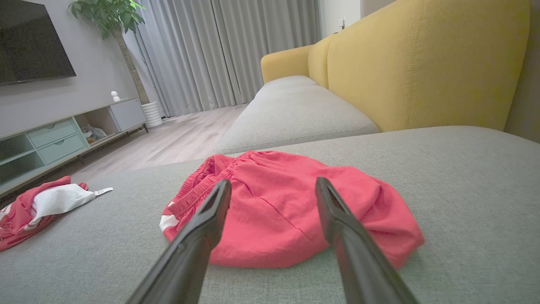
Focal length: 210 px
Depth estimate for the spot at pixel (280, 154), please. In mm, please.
305
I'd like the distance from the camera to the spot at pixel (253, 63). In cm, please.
348.1
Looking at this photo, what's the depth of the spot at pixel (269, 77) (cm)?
279.1
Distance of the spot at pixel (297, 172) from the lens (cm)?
26.4
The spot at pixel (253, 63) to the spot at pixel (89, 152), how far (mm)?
2688
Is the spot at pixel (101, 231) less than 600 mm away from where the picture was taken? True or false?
True.
